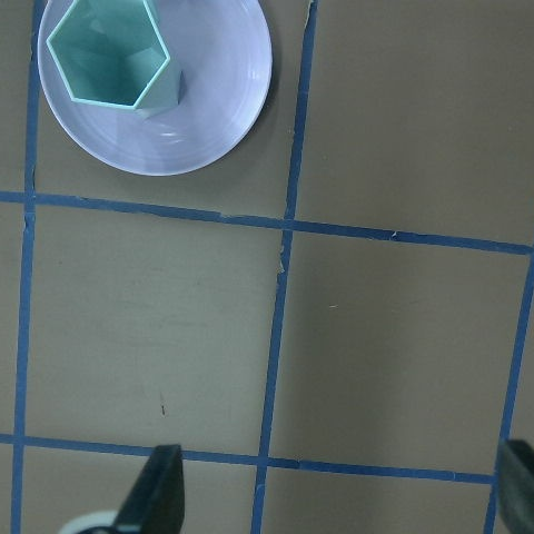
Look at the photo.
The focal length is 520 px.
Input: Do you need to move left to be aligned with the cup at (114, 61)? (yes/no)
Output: yes
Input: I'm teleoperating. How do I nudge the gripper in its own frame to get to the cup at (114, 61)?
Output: left: 17.4 cm, up: 20.4 cm, forward: 31.4 cm
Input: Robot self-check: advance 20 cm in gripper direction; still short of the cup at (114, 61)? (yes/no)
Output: yes
